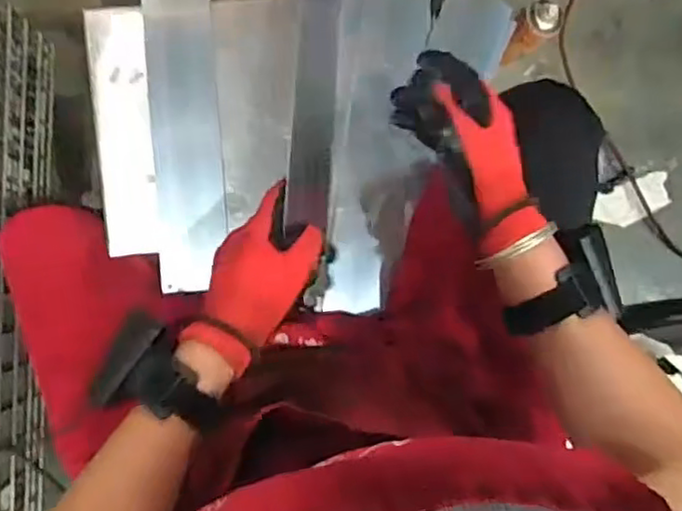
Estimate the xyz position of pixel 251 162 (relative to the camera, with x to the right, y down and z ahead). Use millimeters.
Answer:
(-81, -84, 599)

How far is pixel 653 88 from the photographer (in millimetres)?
1244

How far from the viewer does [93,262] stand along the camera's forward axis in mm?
608

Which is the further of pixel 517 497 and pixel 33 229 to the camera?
pixel 33 229

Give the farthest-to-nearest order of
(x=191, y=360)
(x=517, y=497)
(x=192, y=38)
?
(x=192, y=38), (x=191, y=360), (x=517, y=497)

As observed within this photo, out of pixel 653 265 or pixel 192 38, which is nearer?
pixel 192 38

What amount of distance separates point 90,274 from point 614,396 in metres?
0.450

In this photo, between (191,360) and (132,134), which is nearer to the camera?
(191,360)

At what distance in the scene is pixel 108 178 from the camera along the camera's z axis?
59.1 centimetres

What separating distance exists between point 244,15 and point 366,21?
11.4 centimetres

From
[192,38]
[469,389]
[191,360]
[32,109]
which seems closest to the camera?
[191,360]

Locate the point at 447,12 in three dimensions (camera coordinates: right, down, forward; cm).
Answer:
(10.1, -23.2, 63.6)

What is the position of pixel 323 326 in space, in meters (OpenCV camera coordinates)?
(-0.016, 0.061, 0.576)

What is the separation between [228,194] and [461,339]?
0.244 metres

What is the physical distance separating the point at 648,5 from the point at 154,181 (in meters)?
1.064

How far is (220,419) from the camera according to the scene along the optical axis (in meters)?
0.483

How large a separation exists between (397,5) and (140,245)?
32.8 cm

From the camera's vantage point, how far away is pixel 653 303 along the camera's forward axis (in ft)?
4.314

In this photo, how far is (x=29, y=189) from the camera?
0.915 meters

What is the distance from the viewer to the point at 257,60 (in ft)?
1.912

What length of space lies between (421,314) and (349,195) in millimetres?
127

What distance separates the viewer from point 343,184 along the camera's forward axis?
0.601m

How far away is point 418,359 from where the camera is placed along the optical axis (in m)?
0.554
